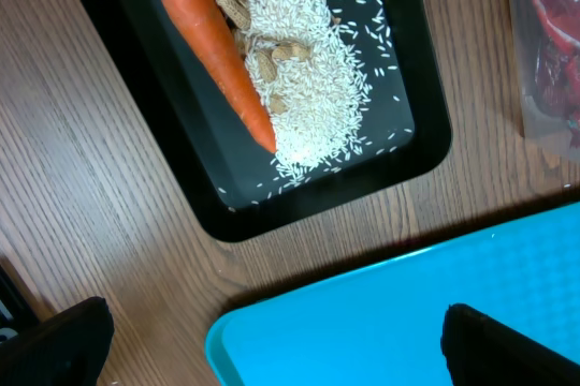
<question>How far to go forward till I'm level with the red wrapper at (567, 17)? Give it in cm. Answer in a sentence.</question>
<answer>The fingertips would draw level with the red wrapper at (567, 17) after a forward move of 15 cm.</answer>
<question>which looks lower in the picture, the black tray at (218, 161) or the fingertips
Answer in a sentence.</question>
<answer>In the picture, the fingertips appear lower than the black tray at (218, 161).</answer>
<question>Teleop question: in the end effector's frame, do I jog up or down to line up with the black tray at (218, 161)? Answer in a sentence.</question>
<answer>For pointing at the black tray at (218, 161), the required vertical shift in the gripper's own frame is down.</answer>
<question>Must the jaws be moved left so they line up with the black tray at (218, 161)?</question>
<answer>yes</answer>
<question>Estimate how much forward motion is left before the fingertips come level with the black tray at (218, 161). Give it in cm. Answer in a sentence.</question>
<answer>Along the tool axis, the black tray at (218, 161) sits beyond the tool tip by 19 cm.</answer>
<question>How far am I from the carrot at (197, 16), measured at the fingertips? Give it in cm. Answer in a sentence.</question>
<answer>The Euclidean distance from the gripper fingertips to the carrot at (197, 16) is 19 cm.</answer>
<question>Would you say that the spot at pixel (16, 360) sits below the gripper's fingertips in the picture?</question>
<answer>Yes.</answer>
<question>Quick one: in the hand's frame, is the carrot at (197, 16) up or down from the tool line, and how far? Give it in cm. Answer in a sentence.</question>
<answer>The TCP, moving up or down in the gripper's frame to center on the carrot at (197, 16), needs to go 8 cm up.</answer>
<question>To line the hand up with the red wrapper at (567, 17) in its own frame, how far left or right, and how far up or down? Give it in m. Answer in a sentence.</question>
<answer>The sideways and vertical offset from the gripper's axis to the red wrapper at (567, 17) is 0.17 m right and 0.08 m up.</answer>
